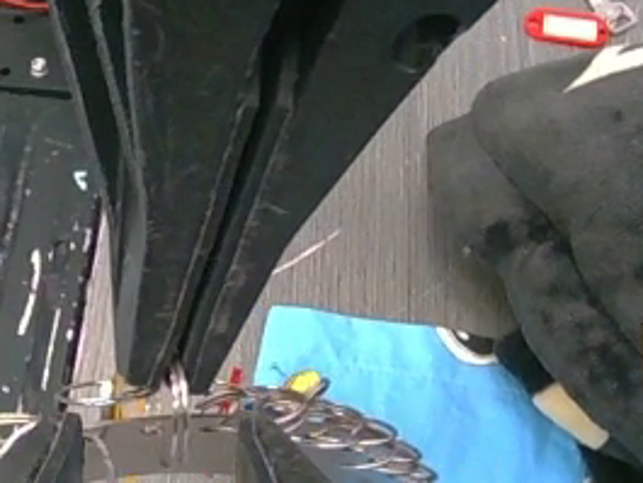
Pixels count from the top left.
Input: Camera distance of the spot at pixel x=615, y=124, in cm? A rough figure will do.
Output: 40 cm
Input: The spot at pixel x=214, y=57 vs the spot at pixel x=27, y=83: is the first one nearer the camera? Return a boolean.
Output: true
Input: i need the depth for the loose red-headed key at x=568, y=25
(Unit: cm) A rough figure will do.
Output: 61 cm
